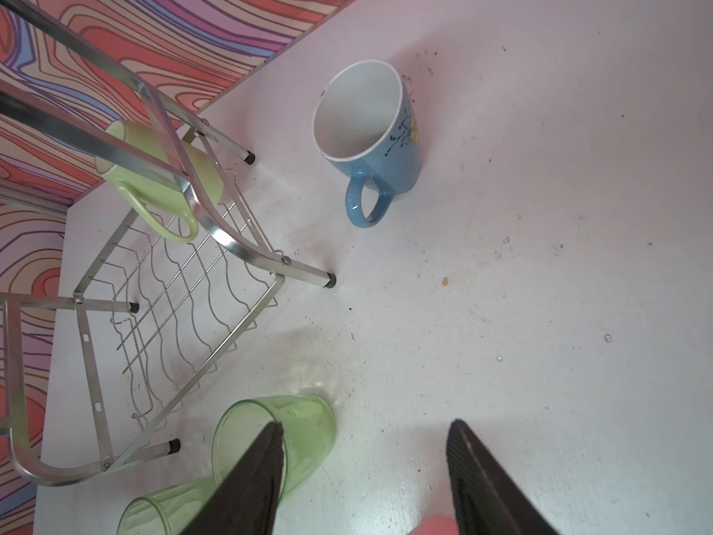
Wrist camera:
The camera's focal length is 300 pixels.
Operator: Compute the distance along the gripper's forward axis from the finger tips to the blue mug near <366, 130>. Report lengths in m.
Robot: 0.261 meters.
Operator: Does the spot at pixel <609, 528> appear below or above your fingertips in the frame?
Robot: Below.
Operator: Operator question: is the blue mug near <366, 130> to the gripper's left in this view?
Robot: Nope.
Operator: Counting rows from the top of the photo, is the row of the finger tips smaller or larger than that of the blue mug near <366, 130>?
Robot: Larger.
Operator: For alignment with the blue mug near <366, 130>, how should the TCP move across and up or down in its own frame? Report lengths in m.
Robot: Right by 0.010 meters, then up by 0.067 meters.
